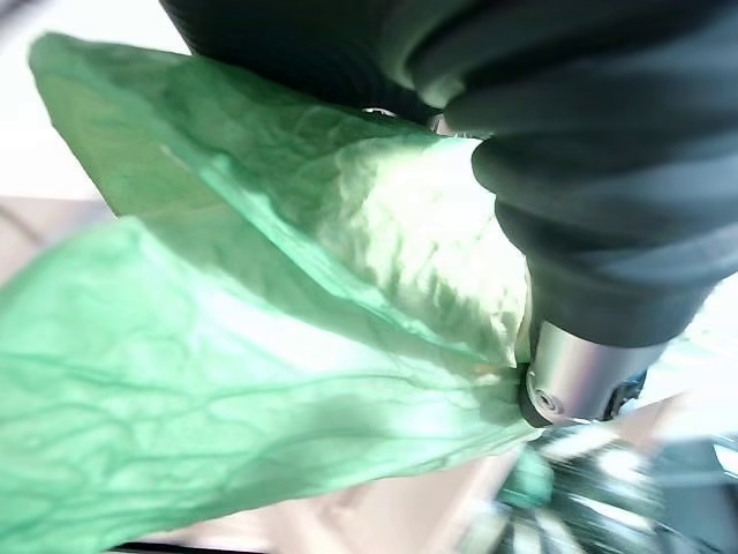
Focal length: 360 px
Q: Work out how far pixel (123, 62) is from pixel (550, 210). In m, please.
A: 0.092 metres
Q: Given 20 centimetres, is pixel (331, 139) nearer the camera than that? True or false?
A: true
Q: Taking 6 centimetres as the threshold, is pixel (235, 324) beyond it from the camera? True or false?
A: true
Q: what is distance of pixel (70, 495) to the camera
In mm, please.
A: 91 millimetres
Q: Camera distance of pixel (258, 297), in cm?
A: 10.5 centimetres
